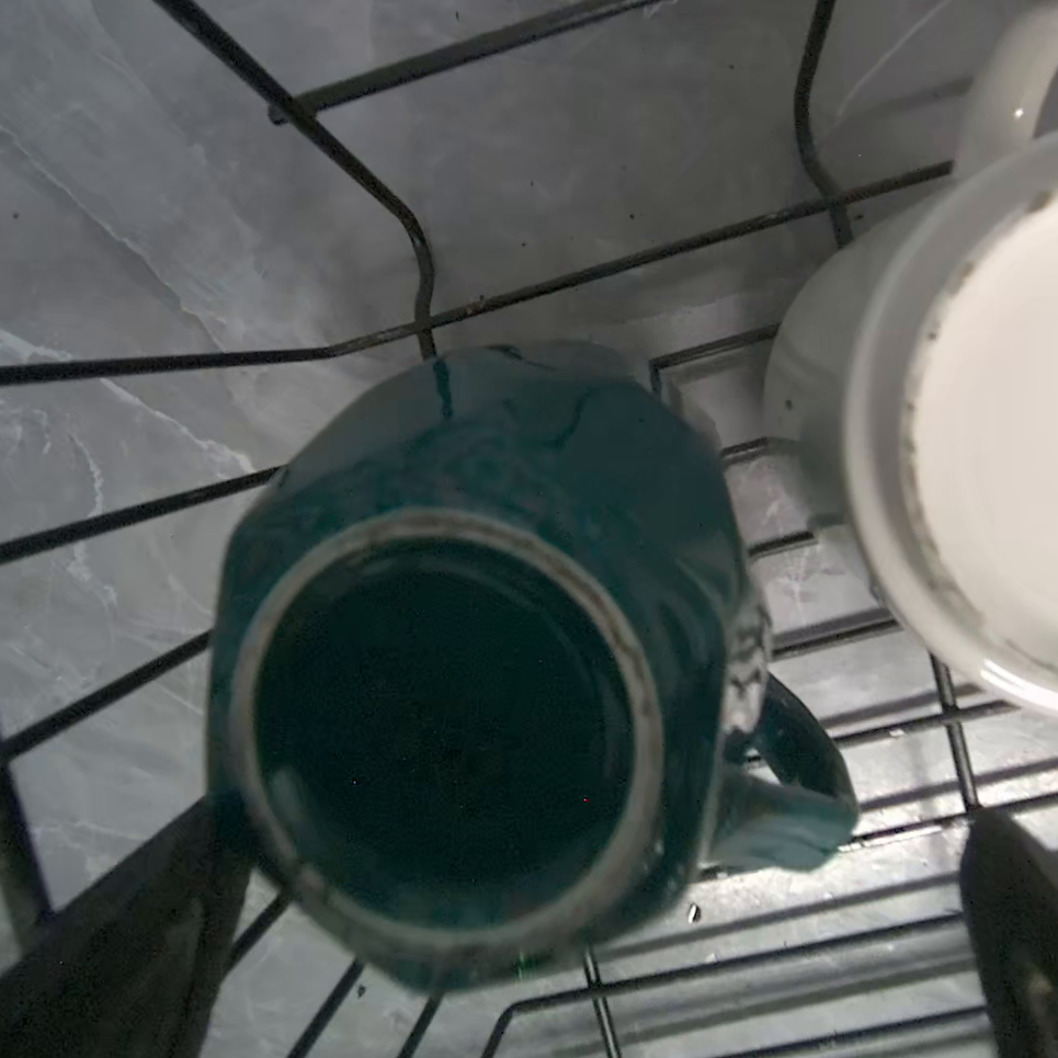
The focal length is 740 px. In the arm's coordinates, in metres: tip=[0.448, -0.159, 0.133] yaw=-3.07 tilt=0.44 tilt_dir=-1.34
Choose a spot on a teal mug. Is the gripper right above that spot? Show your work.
Teal mug: at (469, 680)
Where the gripper would land: (595, 861)
Error right in the image ≈ -0.012 m
Error up in the image ≈ 0.027 m
Image right, in the arm's axes = (cos(yaw), sin(yaw)) = (cos(-3.07), sin(-3.07)) = (-0.997, -0.072)
Image up, in the arm's axes = (-sin(yaw), cos(yaw)) = (0.072, -0.997)
Move = error right × image right + error up × image up = -0.012 × (-0.997, -0.072) + 0.027 × (0.072, -0.997) = (0.014, -0.026) m
New position = tip + move = (0.448, -0.159) + (0.014, -0.026) = (0.462, -0.185) m
Distance to move = √(0.014² + (-0.026)²) = 0.030 m
Lined up (within 0.02 m)? 0.030 ≥ 0.02, so no
